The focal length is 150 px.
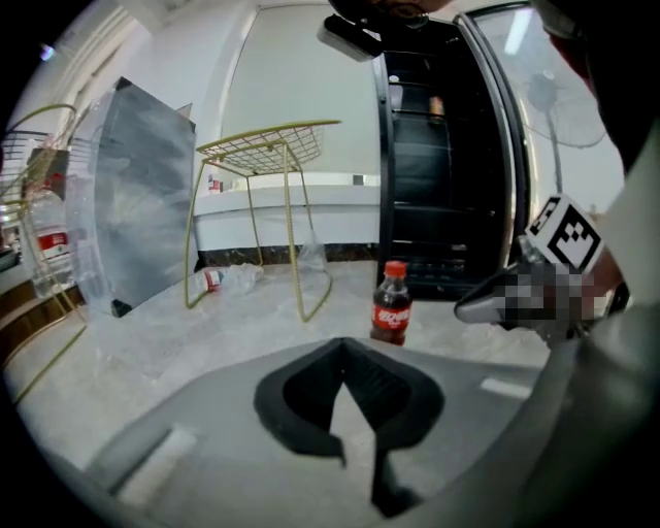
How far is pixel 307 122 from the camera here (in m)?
0.306

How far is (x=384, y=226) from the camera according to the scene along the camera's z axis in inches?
14.26

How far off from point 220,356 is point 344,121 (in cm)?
123.9

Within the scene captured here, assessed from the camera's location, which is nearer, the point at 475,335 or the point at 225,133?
the point at 475,335

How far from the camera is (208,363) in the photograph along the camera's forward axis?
196 mm

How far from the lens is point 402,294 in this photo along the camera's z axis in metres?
0.204

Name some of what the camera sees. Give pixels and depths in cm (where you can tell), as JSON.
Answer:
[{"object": "grey panel", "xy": [145, 196]}, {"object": "black fridge", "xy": [442, 155], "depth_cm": 48.6}, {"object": "gold wire-frame stand", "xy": [271, 144]}, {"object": "floor", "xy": [232, 325], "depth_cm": 30.4}, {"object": "bottle", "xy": [392, 303], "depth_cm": 20.4}]

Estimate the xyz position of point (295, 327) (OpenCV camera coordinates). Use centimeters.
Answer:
(-8.9, 14.1, 31.3)

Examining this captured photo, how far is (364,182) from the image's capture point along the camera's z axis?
0.900 metres

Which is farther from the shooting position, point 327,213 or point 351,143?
point 351,143

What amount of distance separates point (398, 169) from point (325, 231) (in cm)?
43.0

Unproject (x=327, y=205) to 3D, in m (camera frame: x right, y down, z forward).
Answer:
(-0.047, -0.269, 0.725)

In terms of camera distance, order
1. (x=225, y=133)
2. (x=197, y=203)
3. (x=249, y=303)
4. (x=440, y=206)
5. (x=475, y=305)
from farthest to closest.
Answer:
(x=225, y=133) > (x=197, y=203) > (x=440, y=206) > (x=249, y=303) > (x=475, y=305)

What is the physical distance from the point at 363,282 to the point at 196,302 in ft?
1.830

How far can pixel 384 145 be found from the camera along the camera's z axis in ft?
1.036

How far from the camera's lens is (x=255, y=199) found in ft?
2.184

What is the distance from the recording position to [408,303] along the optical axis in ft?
0.666

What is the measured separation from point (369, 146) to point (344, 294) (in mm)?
933
